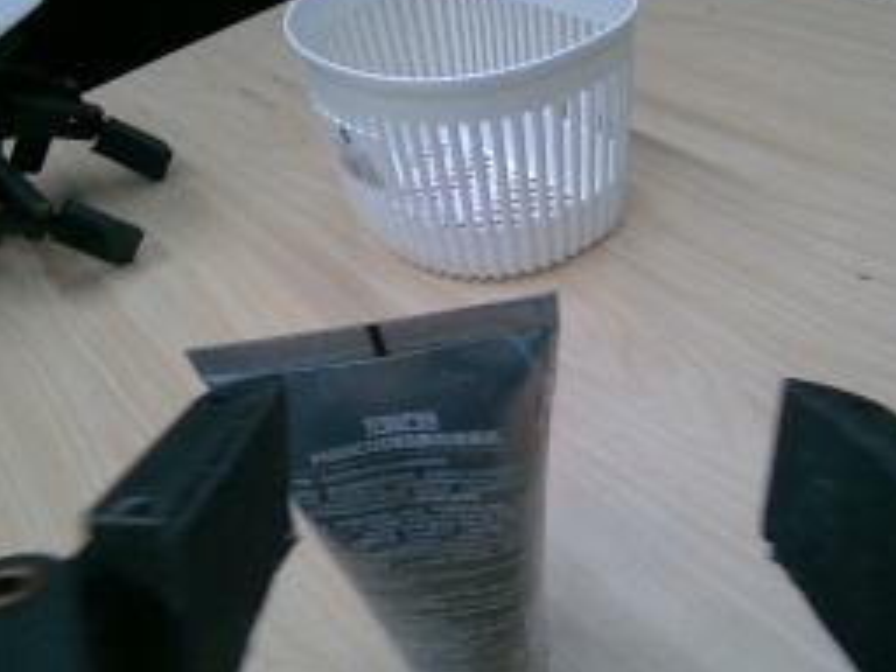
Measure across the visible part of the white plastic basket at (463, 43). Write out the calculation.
Actual span ≈ 12.9 cm
Opposite edges: (316, 112), (628, 112)
Apparent span = 628 - 316 = 312 px
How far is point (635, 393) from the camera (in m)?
0.288
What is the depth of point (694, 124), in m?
0.408
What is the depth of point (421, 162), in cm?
30.1
